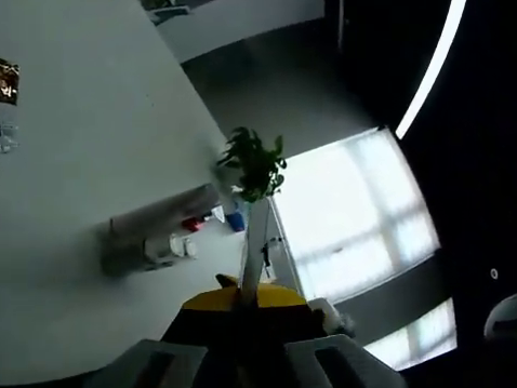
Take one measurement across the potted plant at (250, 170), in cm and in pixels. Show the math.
Real size: about 33.5 cm
Edge pixels: (244, 200), (258, 136)
Size in the image = sqrt((258 - 244)^2 + (200 - 136)^2) = 66 px
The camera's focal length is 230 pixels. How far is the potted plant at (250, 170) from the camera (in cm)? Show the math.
Distance = focal length * real size / size in the image = 230 * 33.5 / 66 = 116.7 cm
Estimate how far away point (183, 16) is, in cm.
222.2
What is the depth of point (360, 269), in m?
2.12
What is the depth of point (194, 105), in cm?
115.4
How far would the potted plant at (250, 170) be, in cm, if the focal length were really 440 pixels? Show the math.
Distance = focal length * real size / size in the image = 440 * 33.5 / 66 = 223.3 cm
